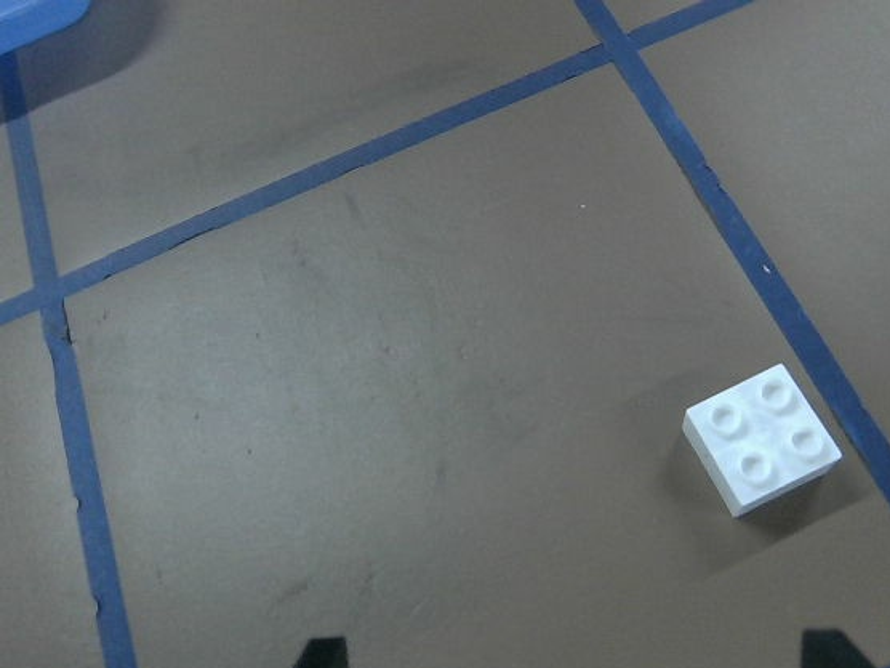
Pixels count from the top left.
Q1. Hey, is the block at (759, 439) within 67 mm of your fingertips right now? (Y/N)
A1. N

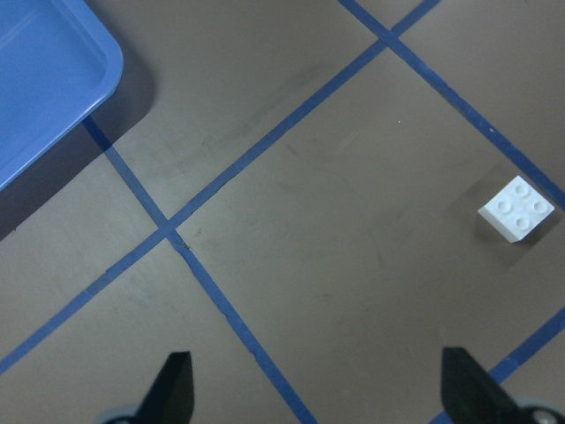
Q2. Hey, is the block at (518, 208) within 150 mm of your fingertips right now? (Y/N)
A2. N

